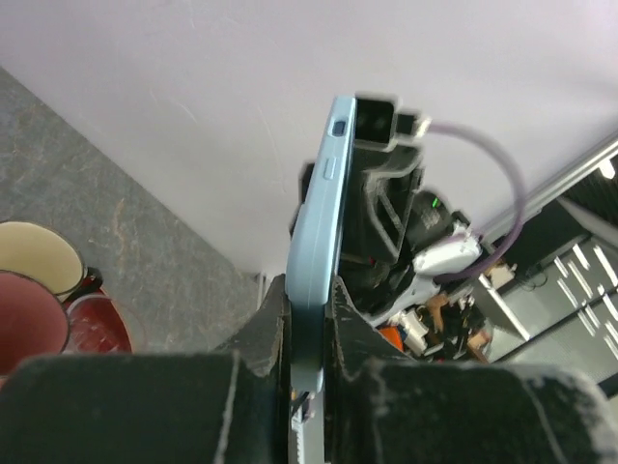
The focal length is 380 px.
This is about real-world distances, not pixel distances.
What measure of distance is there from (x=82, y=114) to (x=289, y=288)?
797 millimetres

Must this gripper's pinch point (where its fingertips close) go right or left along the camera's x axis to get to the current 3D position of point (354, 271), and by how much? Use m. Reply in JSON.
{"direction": "right", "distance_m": 0.037}

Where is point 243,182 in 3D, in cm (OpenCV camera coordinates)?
(-15.3, -11.0, 81.8)

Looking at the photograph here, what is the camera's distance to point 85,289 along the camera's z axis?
401 millimetres

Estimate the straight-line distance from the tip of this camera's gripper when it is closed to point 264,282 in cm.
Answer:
77.0

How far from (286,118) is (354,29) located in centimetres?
20.8

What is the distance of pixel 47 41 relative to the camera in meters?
0.671

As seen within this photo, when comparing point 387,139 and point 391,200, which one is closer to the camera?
point 391,200

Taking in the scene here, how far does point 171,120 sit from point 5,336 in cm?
55.0

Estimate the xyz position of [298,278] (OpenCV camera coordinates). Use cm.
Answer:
(-0.5, 1.3, 11.1)

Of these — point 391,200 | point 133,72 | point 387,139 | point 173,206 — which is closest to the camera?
point 391,200

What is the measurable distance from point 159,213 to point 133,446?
0.772 meters

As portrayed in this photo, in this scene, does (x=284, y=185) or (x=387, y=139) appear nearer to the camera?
(x=387, y=139)

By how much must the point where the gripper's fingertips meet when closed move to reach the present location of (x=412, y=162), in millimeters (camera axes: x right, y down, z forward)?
(72, -69, 123)

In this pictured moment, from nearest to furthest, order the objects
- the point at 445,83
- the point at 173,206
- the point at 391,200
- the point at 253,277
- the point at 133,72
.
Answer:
1. the point at 391,200
2. the point at 133,72
3. the point at 445,83
4. the point at 173,206
5. the point at 253,277

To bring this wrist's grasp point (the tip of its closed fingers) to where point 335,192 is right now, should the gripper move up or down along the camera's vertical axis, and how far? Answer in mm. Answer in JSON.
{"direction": "up", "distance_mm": 32}

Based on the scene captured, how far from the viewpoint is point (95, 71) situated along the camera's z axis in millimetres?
698

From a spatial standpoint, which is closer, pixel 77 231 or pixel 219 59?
pixel 77 231

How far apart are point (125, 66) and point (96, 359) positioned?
811mm

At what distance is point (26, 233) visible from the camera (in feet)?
1.191

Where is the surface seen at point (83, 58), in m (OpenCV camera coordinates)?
(-0.425, -0.321, 0.688)

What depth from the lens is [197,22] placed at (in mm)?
679

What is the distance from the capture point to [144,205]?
717 mm

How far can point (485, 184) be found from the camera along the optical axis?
2.831 ft

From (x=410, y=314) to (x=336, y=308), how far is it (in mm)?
1566

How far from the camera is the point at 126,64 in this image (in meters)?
0.698

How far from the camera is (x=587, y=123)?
2.679ft
